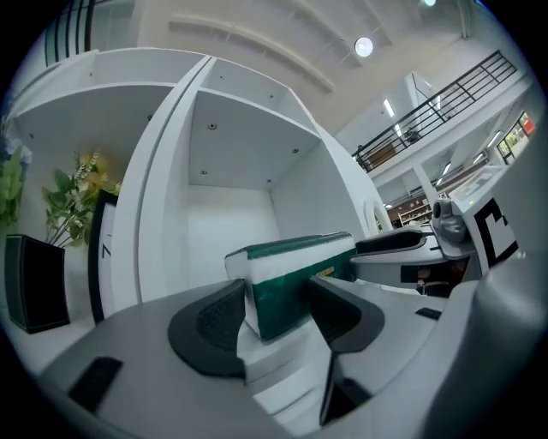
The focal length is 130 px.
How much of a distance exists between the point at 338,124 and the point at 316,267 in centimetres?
559.6

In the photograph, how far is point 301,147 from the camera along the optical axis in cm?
27.7

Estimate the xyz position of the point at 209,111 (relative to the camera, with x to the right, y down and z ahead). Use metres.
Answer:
(-0.103, -0.164, 0.156)

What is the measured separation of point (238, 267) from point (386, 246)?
19.8 centimetres

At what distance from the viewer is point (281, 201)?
1.296ft

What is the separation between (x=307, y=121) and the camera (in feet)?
0.956

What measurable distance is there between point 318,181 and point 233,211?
0.237 meters

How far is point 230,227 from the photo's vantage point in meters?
0.336

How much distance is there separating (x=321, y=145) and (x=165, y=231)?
0.314m

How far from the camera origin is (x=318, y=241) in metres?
0.106

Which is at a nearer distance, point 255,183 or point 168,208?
point 168,208

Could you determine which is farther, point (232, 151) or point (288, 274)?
point (232, 151)

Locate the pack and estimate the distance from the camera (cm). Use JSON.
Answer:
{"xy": [292, 274], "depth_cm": 8.9}

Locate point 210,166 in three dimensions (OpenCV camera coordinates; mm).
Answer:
(-151, -116, 271)

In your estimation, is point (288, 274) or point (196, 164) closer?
point (288, 274)

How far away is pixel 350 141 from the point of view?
4.350 meters

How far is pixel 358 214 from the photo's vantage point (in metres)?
0.208

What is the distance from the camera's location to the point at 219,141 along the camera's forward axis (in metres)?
0.215
